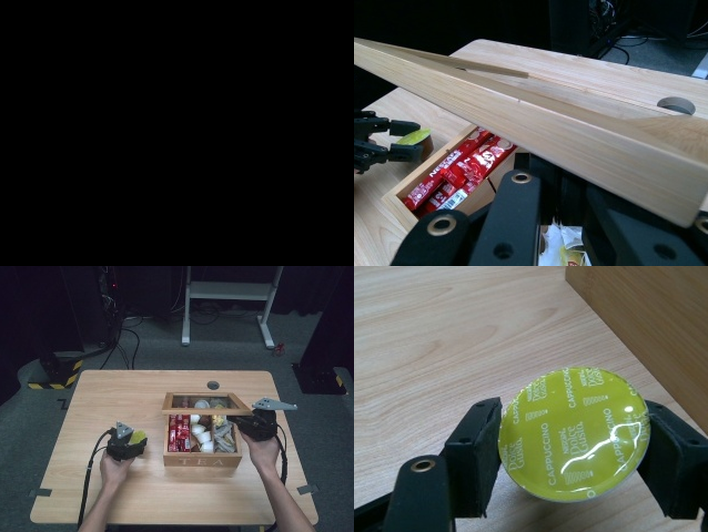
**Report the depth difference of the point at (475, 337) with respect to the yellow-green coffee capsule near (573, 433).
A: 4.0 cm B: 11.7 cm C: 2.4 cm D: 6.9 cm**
B

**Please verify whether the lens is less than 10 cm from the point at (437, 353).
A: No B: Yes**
A

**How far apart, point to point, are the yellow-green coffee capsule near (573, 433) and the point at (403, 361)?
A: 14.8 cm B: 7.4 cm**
A

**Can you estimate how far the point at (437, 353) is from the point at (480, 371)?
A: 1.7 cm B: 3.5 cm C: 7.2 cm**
B

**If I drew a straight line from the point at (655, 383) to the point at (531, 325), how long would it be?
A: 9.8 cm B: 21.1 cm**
A

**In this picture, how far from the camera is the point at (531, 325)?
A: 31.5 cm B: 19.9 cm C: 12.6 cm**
B

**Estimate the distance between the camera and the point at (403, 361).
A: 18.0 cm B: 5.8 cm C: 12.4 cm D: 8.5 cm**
A

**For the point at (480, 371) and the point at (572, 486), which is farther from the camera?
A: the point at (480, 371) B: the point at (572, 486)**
A

